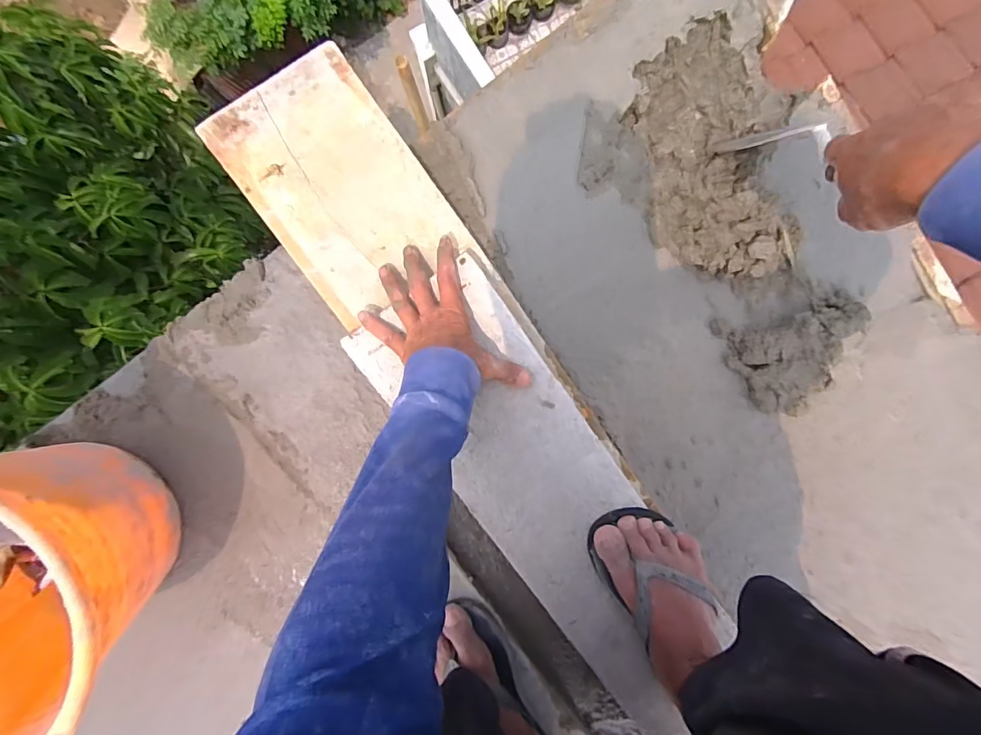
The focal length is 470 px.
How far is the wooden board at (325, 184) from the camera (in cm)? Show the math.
Endpoints: (238, 99), (385, 306)
Physical span ≈ 27.9 cm
Span in pixels = √((385 - 238)² + (306 - 99)²) = 254 px
Depth = focal length × physical span / span in pixels = 470 × 27.9 / 254 = 51.6 cm
